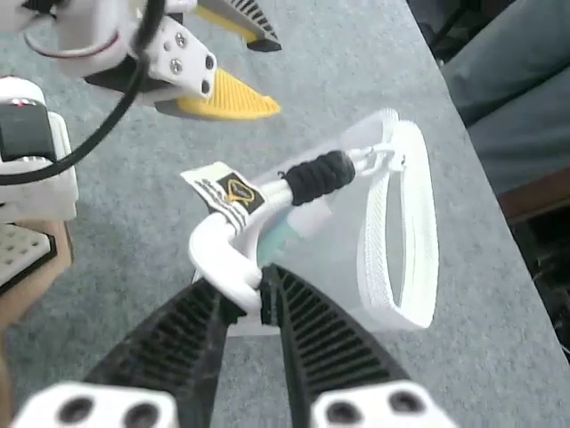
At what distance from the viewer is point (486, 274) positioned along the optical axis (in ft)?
1.602

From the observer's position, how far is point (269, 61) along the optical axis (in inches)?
18.09

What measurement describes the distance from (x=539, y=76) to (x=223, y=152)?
2.436 ft

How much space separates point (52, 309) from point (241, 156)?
20.8 cm

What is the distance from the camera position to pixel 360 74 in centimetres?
51.6

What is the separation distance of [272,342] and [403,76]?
1.306 feet

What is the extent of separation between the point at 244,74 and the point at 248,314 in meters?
0.365

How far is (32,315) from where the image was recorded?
0.946ft

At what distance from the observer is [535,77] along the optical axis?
0.817m

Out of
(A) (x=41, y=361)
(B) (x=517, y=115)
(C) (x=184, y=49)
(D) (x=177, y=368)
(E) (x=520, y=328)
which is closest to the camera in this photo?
(D) (x=177, y=368)

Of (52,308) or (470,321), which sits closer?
(52,308)

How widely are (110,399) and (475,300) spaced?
0.473 metres

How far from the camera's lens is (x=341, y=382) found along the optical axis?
84 millimetres

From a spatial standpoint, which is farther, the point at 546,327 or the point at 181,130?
the point at 546,327

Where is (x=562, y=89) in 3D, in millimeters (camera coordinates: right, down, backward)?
(538, -231, -769)

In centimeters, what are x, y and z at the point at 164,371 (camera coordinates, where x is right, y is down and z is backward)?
(-2.5, 3.5, -8.8)

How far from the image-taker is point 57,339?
290 millimetres

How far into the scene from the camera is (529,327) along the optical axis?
0.487 meters

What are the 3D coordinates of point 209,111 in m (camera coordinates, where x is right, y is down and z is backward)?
(-0.033, -0.047, -0.189)

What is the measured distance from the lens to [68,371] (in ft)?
0.939

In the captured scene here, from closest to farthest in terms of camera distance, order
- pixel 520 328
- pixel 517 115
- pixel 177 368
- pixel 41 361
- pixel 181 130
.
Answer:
1. pixel 177 368
2. pixel 41 361
3. pixel 181 130
4. pixel 520 328
5. pixel 517 115

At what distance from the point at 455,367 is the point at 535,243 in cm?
145.3

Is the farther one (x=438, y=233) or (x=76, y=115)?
(x=438, y=233)
